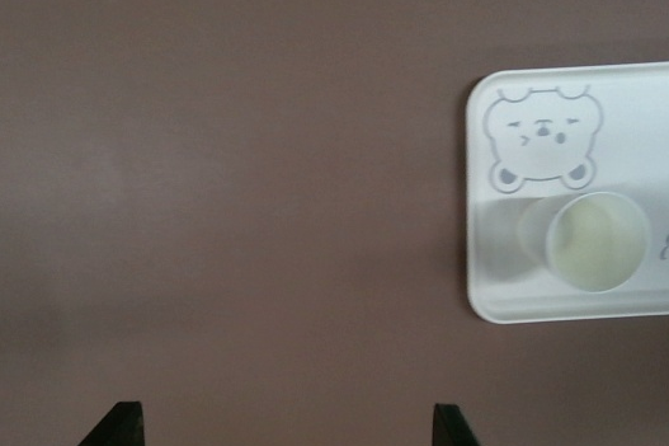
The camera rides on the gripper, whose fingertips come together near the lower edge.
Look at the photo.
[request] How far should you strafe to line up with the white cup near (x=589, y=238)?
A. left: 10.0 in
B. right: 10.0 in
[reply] B
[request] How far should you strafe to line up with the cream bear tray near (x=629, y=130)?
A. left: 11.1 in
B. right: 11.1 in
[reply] B
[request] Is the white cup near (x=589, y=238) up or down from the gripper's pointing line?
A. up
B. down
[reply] A
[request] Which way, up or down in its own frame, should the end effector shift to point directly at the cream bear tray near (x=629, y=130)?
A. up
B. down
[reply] A
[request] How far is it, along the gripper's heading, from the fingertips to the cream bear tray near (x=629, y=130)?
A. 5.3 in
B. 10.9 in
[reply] B
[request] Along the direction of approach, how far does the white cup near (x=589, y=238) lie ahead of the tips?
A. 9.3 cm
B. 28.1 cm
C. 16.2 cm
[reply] B
